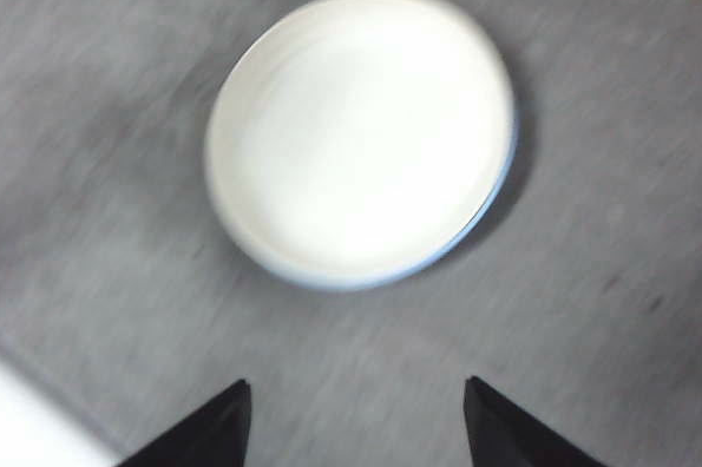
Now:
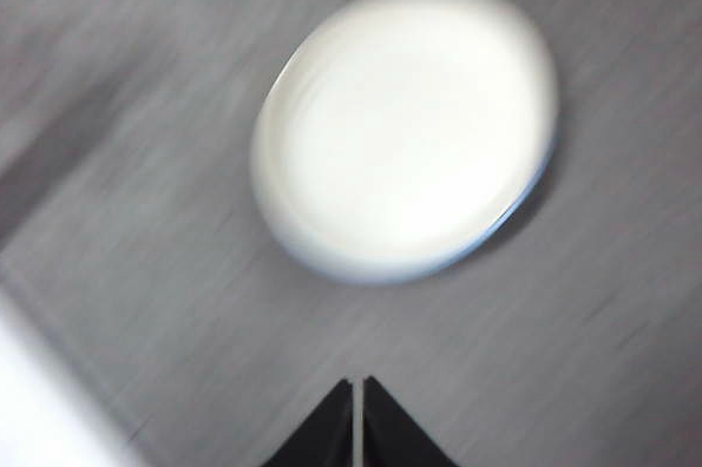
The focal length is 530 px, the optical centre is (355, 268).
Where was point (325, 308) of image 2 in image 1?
[316, 328]
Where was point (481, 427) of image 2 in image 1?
hidden
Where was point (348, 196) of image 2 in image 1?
[323, 203]
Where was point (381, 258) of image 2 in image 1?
[366, 267]
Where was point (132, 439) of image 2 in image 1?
out of view
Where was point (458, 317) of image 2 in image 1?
[457, 319]
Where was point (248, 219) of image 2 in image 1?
[224, 243]
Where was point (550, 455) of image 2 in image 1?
hidden
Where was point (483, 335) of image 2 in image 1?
[486, 335]
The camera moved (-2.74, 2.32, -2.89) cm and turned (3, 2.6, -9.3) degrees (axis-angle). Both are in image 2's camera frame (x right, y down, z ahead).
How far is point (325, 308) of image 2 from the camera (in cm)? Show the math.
In image 1: (316, 328)
Lens distortion: small
With the camera's turn undone = (316, 328) rotated by (-3, -2.6, 9.3) degrees = (280, 347)
Disparity in x = 280 - 325 = -45 px
Pixels from centre = 280 - 355 = -75 px
Depth = (focal length × move right - pixels from centre × move ahead) / disparity = (530 × (-2.74) - (-75) × (-2.89)) / (-45) = (-1452.2 - 216.75) / (-45) = -1668.95 / (-45) = 37.1 cm
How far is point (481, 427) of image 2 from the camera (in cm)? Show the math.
In image 1: hidden, so can't triangulate
Depth ≈ 31.9 cm
